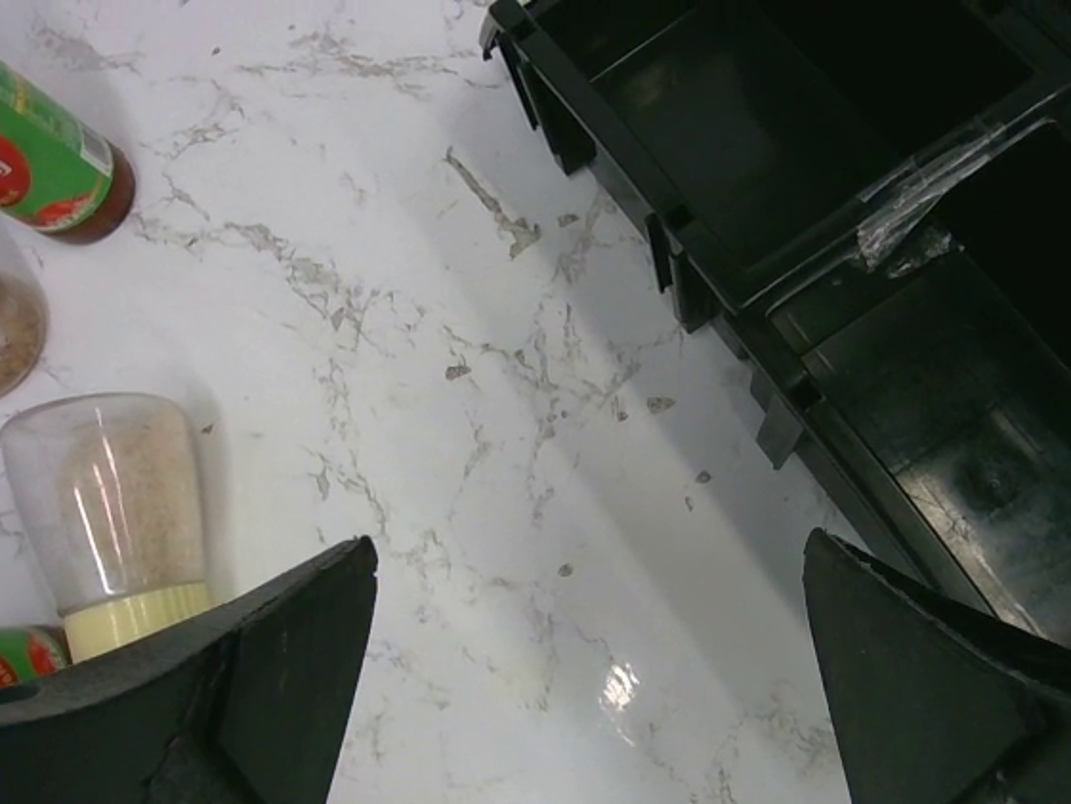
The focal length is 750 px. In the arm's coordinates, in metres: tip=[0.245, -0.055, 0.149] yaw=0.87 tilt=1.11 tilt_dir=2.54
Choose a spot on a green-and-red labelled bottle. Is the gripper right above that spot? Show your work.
Green-and-red labelled bottle: at (46, 170)
Going straight down, the gripper lands at: (659, 589)
Error right in the image ≈ -0.246 m
Error up in the image ≈ 0.171 m
Image right, in the arm's axes = (cos(yaw), sin(yaw)) = (cos(0.87), sin(0.87)) = (0.645, 0.764)
Image up, in the arm's axes = (-sin(yaw), cos(yaw)) = (-0.764, 0.645)
Move = error right * image right + error up * image up = -0.246 * (0.645, 0.764) + 0.171 * (-0.764, 0.645) = (-0.289, -0.078) m
New position = tip + move = (0.245, -0.055) + (-0.289, -0.078) = (-0.044, -0.133) m
Distance to move = sqrt((-0.289)^2 + (-0.078)^2) = 0.299 m
Lined up (within 0.02 m)? 0.299 >= 0.02, so no
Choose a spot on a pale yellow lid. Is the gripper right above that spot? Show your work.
Pale yellow lid: at (98, 629)
Going straight down, the gripper lands at: (659, 589)
Error right in the image ≈ -0.196 m
Error up in the image ≈ -0.015 m
Image right, in the arm's axes = (cos(yaw), sin(yaw)) = (cos(0.87), sin(0.87)) = (0.645, 0.764)
Image up, in the arm's axes = (-sin(yaw), cos(yaw)) = (-0.764, 0.645)
Move = error right * image right + error up * image up = -0.196 * (0.645, 0.764) + (-0.015) * (-0.764, 0.645) = (-0.115, -0.159) m
New position = tip + move = (0.245, -0.055) + (-0.115, -0.159) = (0.130, -0.214) m
Distance to move = sqrt((-0.115)^2 + (-0.159)^2) = 0.196 m
Lined up (within 0.02 m)? 0.196 >= 0.02, so no
